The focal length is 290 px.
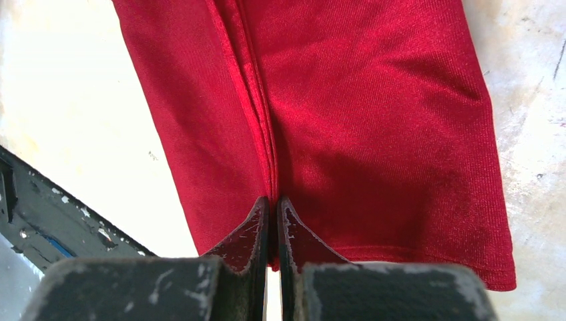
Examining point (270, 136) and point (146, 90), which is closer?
point (270, 136)

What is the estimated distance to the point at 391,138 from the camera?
11.6 centimetres

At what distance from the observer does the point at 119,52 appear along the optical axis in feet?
0.623

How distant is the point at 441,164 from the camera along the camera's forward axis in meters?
0.109

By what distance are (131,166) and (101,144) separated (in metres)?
0.037

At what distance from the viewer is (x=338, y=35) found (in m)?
0.119

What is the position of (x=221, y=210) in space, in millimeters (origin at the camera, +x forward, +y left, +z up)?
(161, 34, -27)

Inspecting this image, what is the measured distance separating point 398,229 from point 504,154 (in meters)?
0.048

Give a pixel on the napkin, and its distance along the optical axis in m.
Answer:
(374,120), 0.118 m

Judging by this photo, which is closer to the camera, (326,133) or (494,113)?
(494,113)

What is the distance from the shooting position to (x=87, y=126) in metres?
0.227

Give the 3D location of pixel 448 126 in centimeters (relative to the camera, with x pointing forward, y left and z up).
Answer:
(10.5, -6.1, 1.3)

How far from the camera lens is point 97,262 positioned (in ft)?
0.109

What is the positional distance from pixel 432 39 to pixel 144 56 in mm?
144

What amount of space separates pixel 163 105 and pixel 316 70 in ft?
0.294

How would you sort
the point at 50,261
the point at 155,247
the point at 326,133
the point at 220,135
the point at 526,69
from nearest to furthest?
the point at 526,69, the point at 326,133, the point at 220,135, the point at 155,247, the point at 50,261

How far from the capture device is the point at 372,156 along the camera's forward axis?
0.396ft

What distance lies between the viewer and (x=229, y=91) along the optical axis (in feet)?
0.481
